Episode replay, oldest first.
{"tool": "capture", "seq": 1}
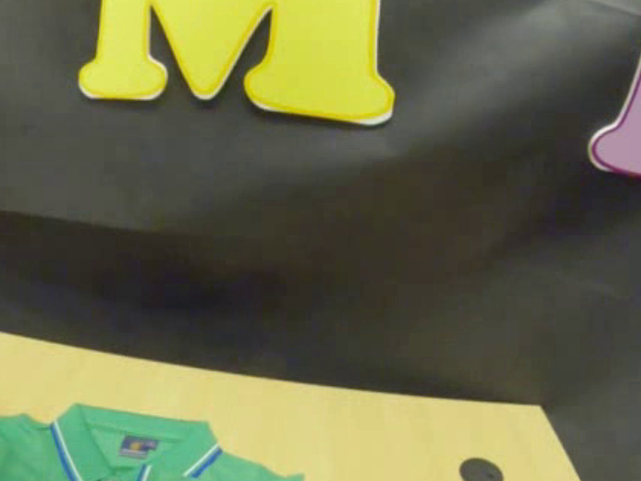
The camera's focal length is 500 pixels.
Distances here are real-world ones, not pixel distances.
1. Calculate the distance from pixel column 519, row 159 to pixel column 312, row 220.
Approx. 9.3 in
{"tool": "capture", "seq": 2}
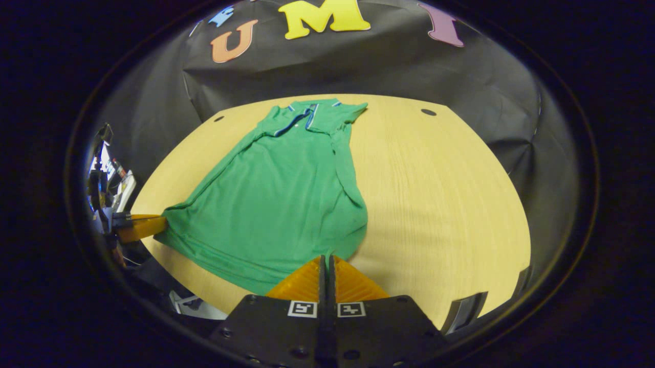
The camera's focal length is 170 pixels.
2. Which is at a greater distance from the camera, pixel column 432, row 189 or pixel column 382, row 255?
Pixel column 432, row 189
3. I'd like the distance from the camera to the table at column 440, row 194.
Approx. 8.5 in
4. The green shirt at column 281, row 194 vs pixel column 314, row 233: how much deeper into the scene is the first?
Approx. 1.8 in
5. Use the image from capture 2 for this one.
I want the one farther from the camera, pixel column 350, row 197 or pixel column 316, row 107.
Pixel column 316, row 107
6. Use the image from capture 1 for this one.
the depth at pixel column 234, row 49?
Approx. 18.3 in
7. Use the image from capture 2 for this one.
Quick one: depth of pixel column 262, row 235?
Approx. 7.9 in
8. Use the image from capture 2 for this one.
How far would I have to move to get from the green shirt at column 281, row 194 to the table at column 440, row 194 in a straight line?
Approx. 9.8 in
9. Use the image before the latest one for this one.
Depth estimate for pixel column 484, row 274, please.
Approx. 21.1 in
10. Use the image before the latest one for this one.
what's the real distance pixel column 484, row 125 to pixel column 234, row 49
Approx. 10.3 in
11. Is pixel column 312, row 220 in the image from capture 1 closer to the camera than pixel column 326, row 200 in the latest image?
No
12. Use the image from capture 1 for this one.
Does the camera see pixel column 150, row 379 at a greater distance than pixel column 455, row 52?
Yes
